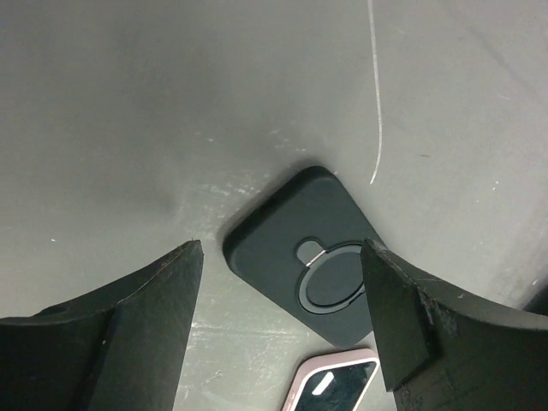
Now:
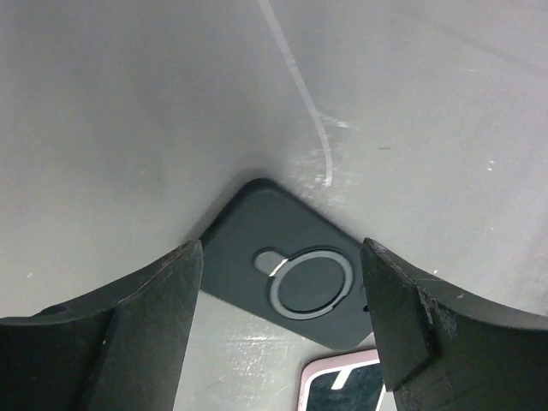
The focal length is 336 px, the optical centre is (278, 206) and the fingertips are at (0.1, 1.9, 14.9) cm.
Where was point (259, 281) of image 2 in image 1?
[294, 271]
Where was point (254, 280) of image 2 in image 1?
[290, 270]
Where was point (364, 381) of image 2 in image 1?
[352, 379]
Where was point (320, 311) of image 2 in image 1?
[337, 306]
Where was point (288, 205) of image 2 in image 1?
[341, 195]
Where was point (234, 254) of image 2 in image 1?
[280, 241]
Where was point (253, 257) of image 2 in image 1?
[297, 246]
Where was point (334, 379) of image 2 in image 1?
[327, 377]
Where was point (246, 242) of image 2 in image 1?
[293, 230]
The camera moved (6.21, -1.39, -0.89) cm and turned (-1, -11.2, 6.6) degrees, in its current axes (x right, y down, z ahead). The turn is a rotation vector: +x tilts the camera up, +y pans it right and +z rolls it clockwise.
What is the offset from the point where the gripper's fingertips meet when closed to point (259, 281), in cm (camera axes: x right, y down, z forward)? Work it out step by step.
Same point in image 1: (294, 271)
Lens distortion: small
Corrected for the turn = (294, 271) rotated by (1, 11.2, -6.6) degrees = (368, 261)
Disparity in x = 368 - 259 = 109 px
Pixels from centre = 368 - 278 = 90 px
Depth = (focal length * move right - pixels from centre * move ahead) / disparity = (336 * 6.21 - 90 * (-0.89)) / 109 = (2086.56 - (-80.1)) / 109 = 2166.66 / 109 = 19.9 cm
Right of the camera = (x - centre x) * depth / focal length = (259 - 278) * 19.9 / 336 = -1.1 cm
Down from the camera = (y - centre y) * depth / focal length = (281 - 206) * 19.9 / 336 = 4.4 cm
Offset = (right, down, depth) - fingertips = (-1.1, 4.4, 19.9) - (0.1, 1.9, 14.9) = (-1.2, 2.5, 5.0) cm
Between the fingers? no
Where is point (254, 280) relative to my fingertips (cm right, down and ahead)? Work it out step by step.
Same point in image 1: (290, 270)
Lens distortion: small
Corrected for the turn = (290, 270) rotated by (1, 11.2, -6.6) degrees = (364, 260)
Disparity in x = 364 - 254 = 110 px
Pixels from centre = 364 - 278 = 86 px
Depth = (focal length * move right - pixels from centre * move ahead) / disparity = (336 * 6.21 - 86 * (-0.89)) / 110 = (2086.56 - (-76.54)) / 110 = 2163.1 / 110 = 19.7 cm
Right of the camera = (x - centre x) * depth / focal length = (254 - 278) * 19.7 / 336 = -1.4 cm
Down from the camera = (y - centre y) * depth / focal length = (280 - 206) * 19.7 / 336 = 4.3 cm
Offset = (right, down, depth) - fingertips = (-1.4, 4.3, 19.7) - (0.1, 1.9, 14.9) = (-1.5, 2.4, 4.8) cm
Between the fingers? no
